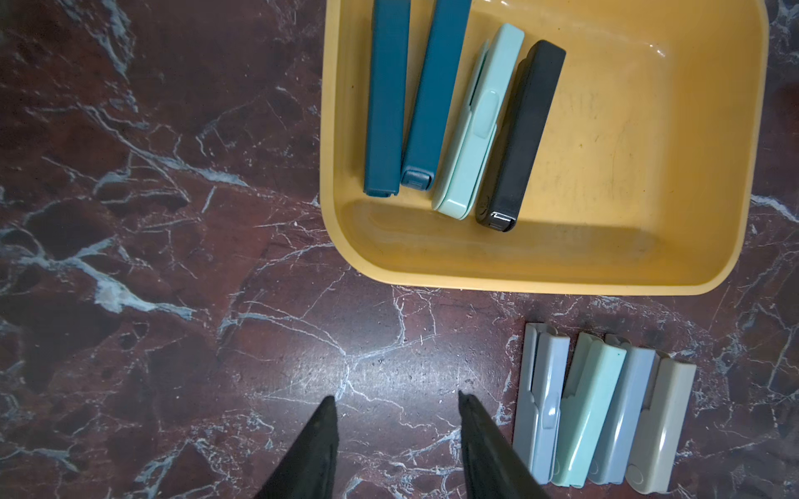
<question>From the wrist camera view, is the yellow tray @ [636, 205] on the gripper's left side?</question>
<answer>no</answer>
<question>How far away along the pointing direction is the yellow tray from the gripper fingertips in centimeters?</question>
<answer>22.4 cm</answer>
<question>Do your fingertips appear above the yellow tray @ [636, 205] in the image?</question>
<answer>no</answer>
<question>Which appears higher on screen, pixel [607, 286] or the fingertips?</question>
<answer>pixel [607, 286]</answer>
